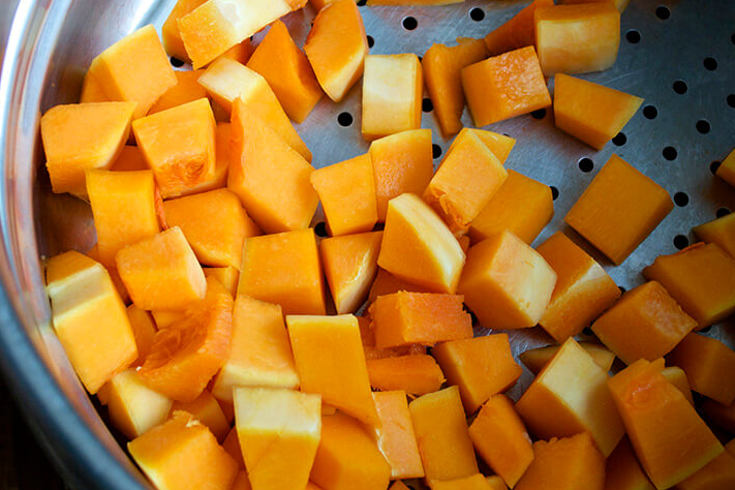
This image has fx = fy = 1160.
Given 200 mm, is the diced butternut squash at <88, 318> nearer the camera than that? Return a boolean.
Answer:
false
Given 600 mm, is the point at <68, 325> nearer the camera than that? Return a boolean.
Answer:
true
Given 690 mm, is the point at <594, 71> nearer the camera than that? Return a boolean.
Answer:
true
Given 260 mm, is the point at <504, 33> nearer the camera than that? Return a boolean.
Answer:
false
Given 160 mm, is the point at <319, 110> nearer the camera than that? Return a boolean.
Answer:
false
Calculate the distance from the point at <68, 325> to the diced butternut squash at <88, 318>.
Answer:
0.5 cm
